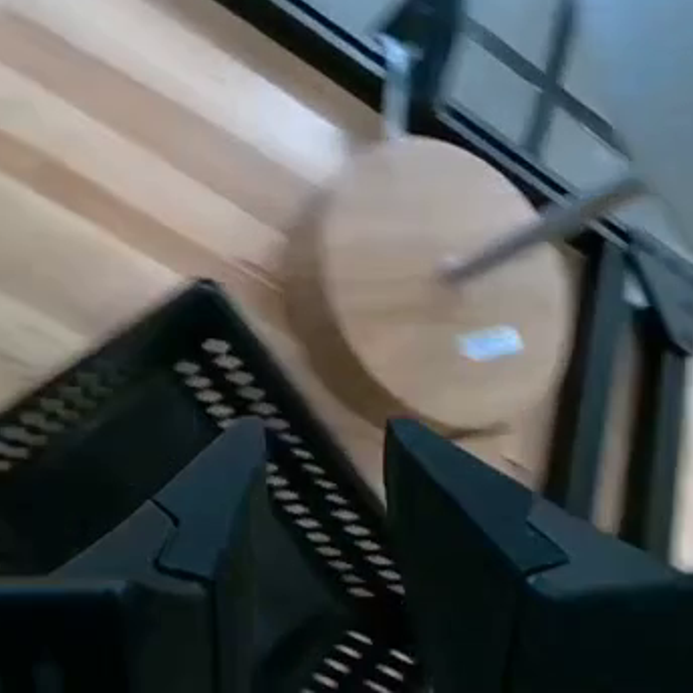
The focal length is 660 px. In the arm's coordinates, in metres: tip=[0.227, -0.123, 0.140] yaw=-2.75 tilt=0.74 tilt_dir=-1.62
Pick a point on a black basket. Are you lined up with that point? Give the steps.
Black basket: pixel (97, 470)
Going straight down, the gripper lands at: (140, 492)
Offset right in the picture ≈ -0.017 m
Offset up in the picture ≈ 0.008 m
Picture right, in the arm's axes = (cos(yaw), sin(yaw)) = (cos(-2.75), sin(-2.75)) = (-0.924, -0.382)
Picture up, in the arm's axes = (-sin(yaw), cos(yaw)) = (0.382, -0.924)
Move = offset right × picture right + offset up × picture up = -0.017 × (-0.924, -0.382) + 0.008 × (0.382, -0.924) = (0.019, -0.001) m
Goal = tip + move = (0.227, -0.123) + (0.019, -0.001) = (0.246, -0.124) m
Distance to move = √(0.019² + (-0.001)²) = 0.019 m
Lined up (within 0.02 m)? 0.019 < 0.02, so yes
